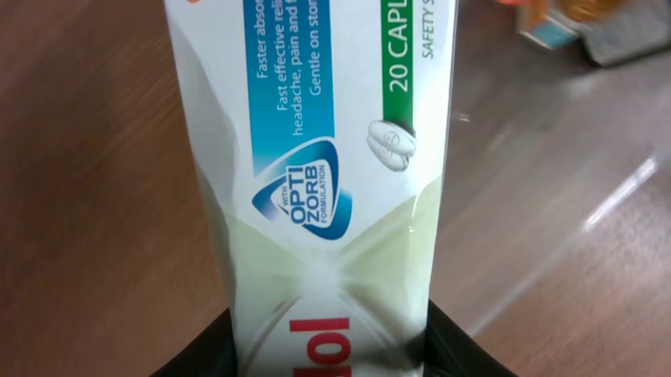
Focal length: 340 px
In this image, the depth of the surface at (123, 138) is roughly 10.2 in.
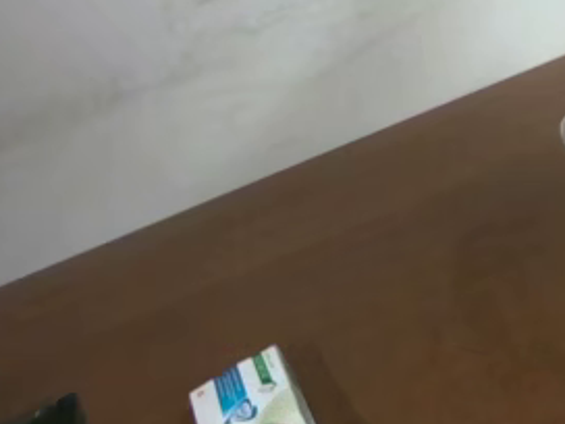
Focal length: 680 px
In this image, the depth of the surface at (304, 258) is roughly 19.6 in.
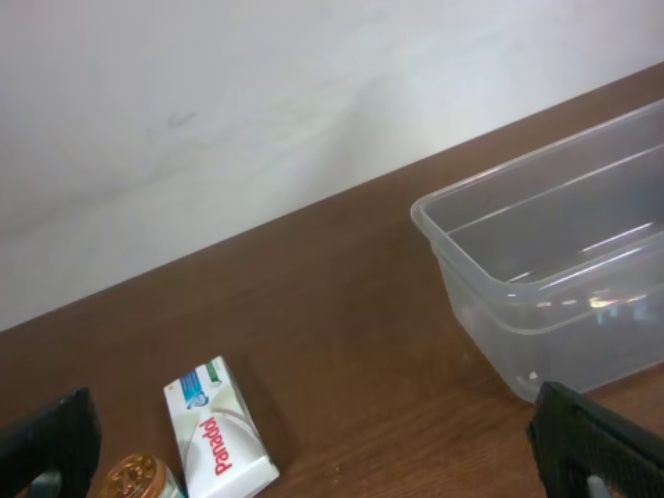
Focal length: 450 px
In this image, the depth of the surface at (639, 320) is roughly 9.5 in.
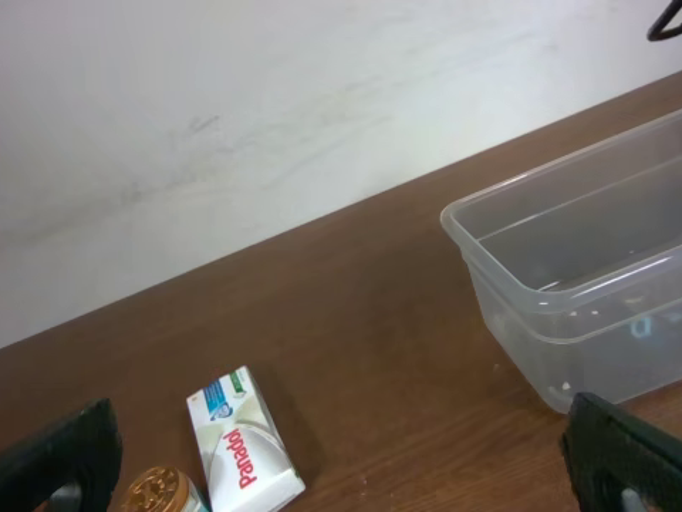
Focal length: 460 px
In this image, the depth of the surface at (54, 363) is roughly 21.7 in.
